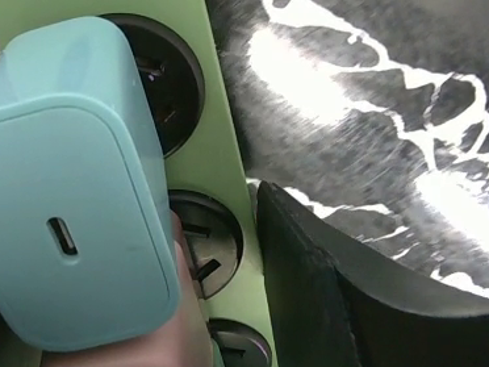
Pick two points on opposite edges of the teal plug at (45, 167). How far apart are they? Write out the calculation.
Actual size ≈ 5.4 cm
Endpoints: (8, 44), (100, 345)
Size in pixels = √((100 - 8)² + (345 - 44)²) = 315 px
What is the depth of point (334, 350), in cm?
7.8
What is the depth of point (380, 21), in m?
0.141
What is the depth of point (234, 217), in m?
0.130
